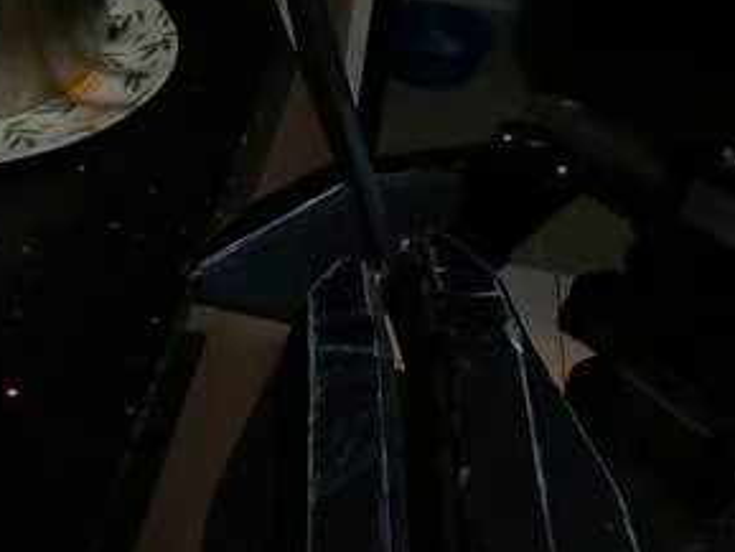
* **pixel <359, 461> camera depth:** 7.7 cm
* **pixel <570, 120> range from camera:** 18.2 cm
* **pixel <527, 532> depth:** 7.3 cm
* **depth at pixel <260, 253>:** 17.1 cm
